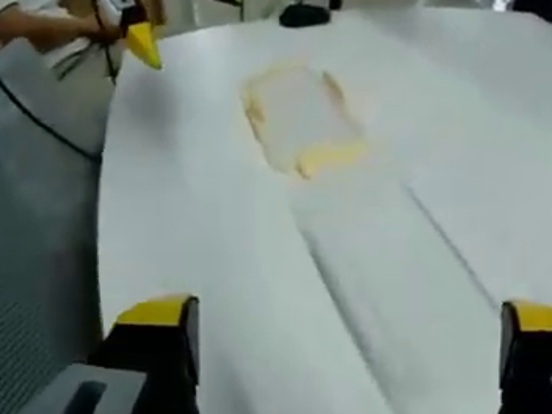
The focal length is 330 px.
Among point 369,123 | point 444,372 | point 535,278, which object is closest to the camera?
point 444,372

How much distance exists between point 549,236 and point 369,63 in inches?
13.63

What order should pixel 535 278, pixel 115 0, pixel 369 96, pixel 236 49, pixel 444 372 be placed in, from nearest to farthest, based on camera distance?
1. pixel 444 372
2. pixel 535 278
3. pixel 115 0
4. pixel 369 96
5. pixel 236 49

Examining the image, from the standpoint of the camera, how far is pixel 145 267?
0.853 feet

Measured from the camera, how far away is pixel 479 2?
288.3 cm

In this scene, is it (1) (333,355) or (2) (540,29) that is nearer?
(1) (333,355)

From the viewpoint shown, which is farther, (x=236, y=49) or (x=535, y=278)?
(x=236, y=49)

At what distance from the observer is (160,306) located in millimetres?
105

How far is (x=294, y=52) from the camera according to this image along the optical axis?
47.4cm

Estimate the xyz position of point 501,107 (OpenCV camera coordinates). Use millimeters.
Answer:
(306, -131, 365)

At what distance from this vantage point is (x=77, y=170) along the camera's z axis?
0.339 metres

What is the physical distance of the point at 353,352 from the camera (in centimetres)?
20.7

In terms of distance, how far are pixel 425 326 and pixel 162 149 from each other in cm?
30.4

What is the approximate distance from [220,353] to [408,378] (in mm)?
127

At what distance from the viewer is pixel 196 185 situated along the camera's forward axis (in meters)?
0.312

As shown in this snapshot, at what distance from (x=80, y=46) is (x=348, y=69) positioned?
30.10 inches

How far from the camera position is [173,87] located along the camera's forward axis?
0.430 meters

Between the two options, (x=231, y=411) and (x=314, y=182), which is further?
(x=314, y=182)

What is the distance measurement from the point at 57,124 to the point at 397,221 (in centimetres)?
38.1

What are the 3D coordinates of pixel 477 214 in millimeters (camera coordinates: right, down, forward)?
(182, 12, 264)

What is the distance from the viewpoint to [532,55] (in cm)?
48.1

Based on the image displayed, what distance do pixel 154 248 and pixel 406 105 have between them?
0.324 metres

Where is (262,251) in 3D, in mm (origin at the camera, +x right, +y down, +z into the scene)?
(-11, 36, 263)
